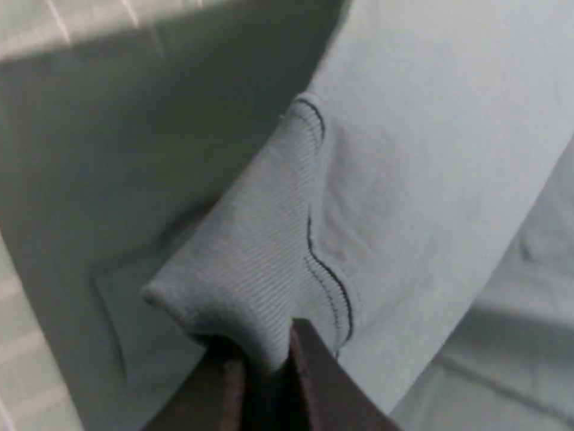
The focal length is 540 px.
The distance from the camera to the point at (98,32) comes out to 37cm.
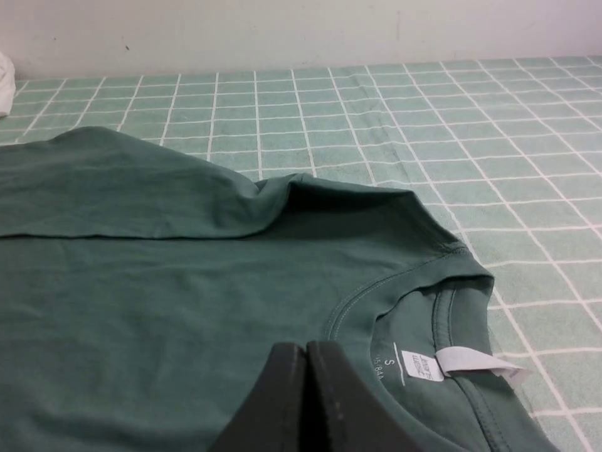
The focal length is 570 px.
The distance from the camera to the point at (565,318) comes out to 35cm.
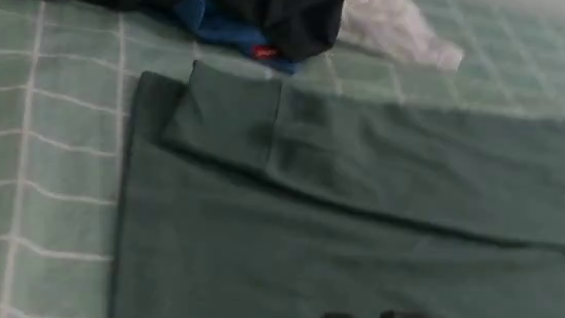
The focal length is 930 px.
The distance from the camera to the point at (363,296) comes out to 46cm.
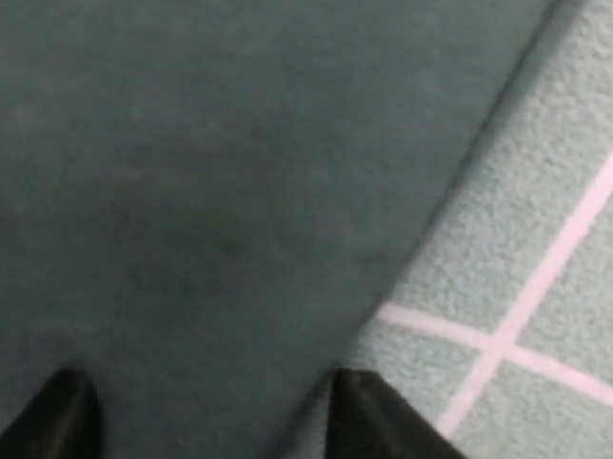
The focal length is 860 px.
The distance from the camera to the point at (51,364) comes out to 11cm.
